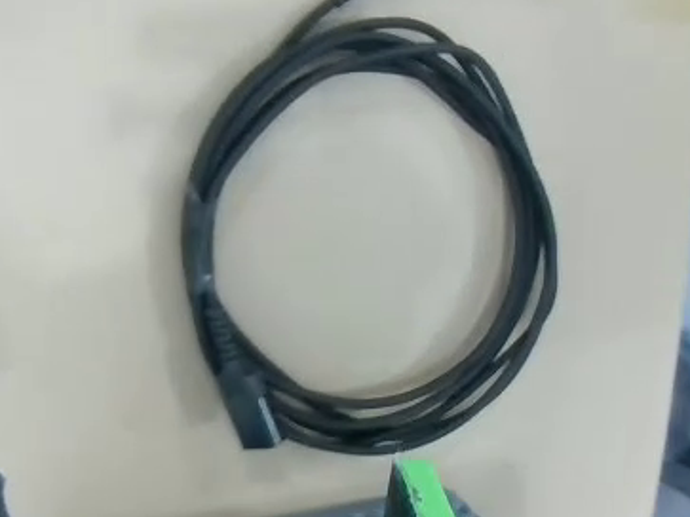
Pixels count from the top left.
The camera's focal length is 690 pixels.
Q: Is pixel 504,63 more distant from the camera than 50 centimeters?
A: No
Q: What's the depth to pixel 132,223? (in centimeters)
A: 24.5
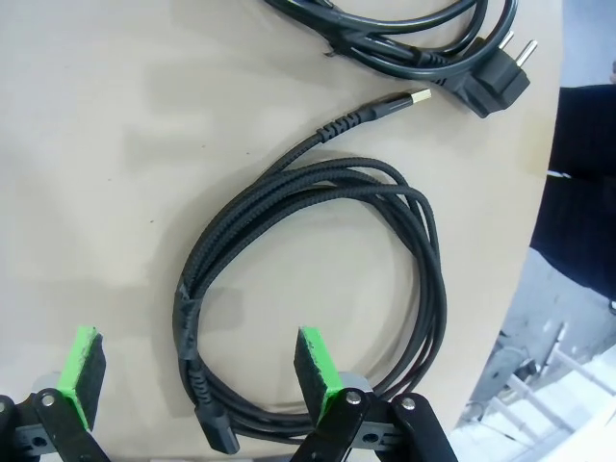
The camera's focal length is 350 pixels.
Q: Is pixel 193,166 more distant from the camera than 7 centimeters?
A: Yes
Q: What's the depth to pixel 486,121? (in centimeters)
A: 17.6
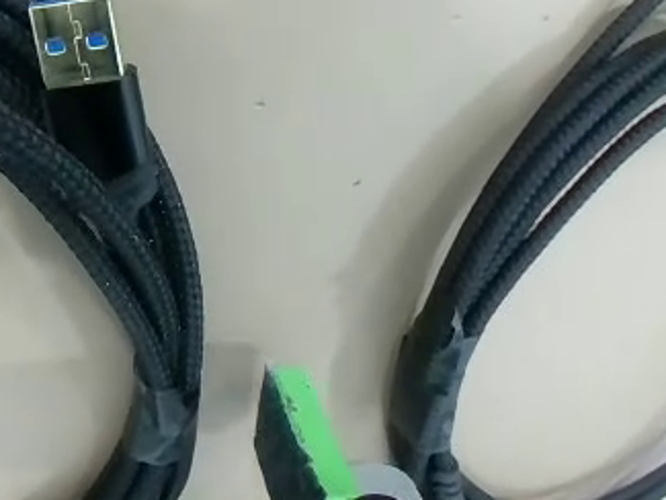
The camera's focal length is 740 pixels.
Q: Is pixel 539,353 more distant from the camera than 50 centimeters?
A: No
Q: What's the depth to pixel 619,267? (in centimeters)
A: 18.0
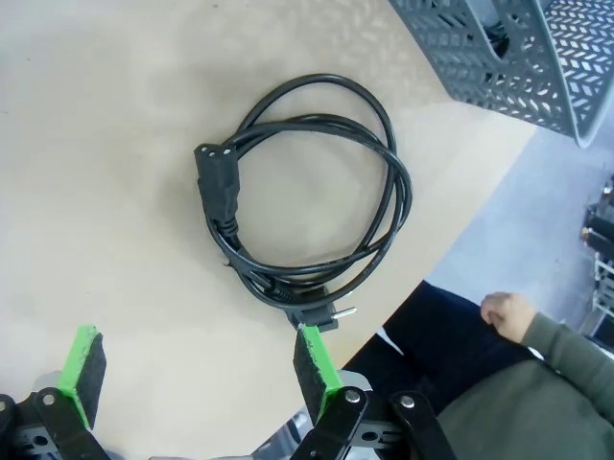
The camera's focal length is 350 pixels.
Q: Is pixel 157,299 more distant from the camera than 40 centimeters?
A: No
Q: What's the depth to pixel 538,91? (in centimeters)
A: 16.8
